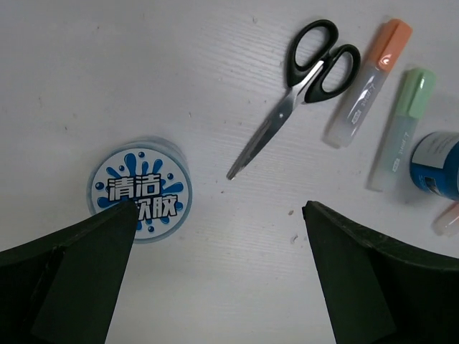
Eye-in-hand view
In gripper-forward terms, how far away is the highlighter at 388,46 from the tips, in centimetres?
15.6 centimetres
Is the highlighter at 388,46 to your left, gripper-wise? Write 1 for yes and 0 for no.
0
